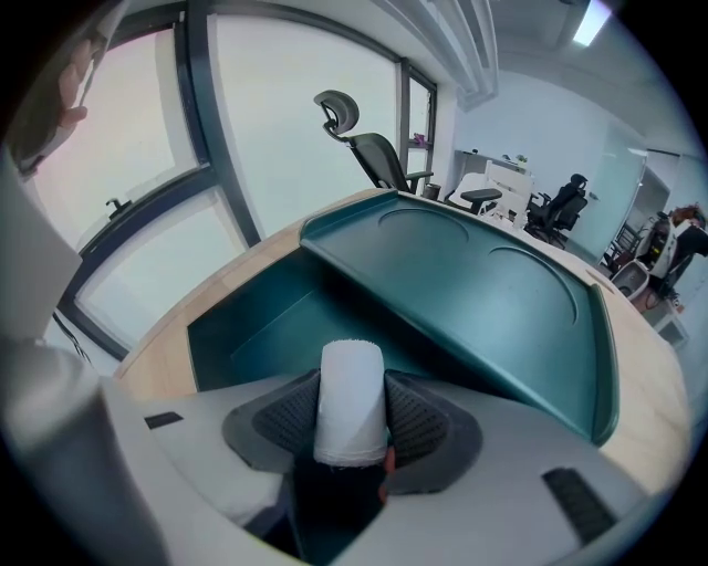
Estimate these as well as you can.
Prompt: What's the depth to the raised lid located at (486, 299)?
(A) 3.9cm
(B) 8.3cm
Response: (B) 8.3cm

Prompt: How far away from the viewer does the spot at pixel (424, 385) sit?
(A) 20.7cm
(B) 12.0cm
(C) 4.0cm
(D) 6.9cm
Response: (D) 6.9cm

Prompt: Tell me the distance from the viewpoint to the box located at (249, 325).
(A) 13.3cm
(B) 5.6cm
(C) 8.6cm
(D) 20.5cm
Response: (A) 13.3cm

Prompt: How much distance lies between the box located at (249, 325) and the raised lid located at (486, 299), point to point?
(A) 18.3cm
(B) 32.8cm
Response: (A) 18.3cm

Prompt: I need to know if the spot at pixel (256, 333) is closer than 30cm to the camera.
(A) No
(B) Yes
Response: (B) Yes

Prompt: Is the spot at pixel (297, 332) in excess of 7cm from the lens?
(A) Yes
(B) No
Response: (A) Yes

